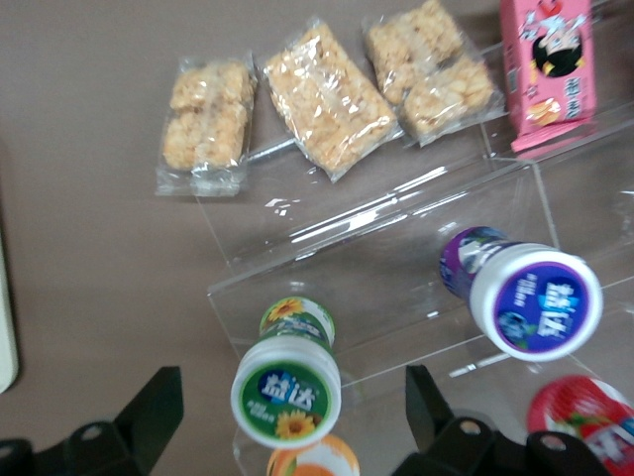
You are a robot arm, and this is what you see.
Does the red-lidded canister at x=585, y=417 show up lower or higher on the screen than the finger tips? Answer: lower
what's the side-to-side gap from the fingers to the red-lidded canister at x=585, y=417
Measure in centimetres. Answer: right: 13.2
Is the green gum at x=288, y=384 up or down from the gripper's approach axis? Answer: down
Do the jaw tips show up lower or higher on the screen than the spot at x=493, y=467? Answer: higher
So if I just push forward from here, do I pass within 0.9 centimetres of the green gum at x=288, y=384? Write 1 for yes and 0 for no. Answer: 0
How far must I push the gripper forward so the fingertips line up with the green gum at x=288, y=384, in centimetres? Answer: 2.6
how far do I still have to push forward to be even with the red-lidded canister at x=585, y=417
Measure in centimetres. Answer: 1.7
